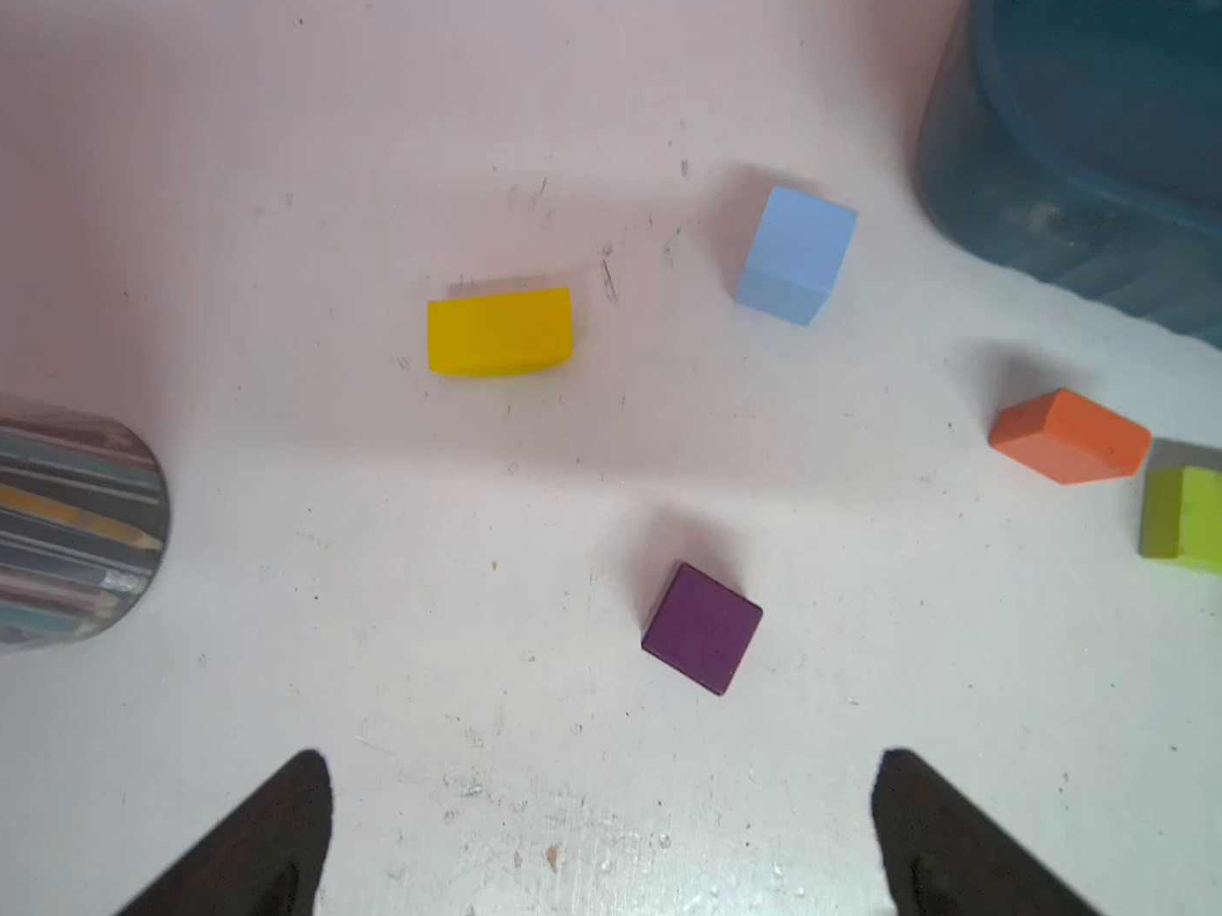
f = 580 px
> Tell me how wide the light blue cube located at <801, 242> is. (Unit: centimetres) Digits only.
2.9
> Tell me how wide the purple cube located at <703, 624> is. (Unit: centimetres) Digits only.
2.9
> Tell me how wide the yellow cube located at <496, 335> is. (Unit: centimetres) Digits only.
2.8
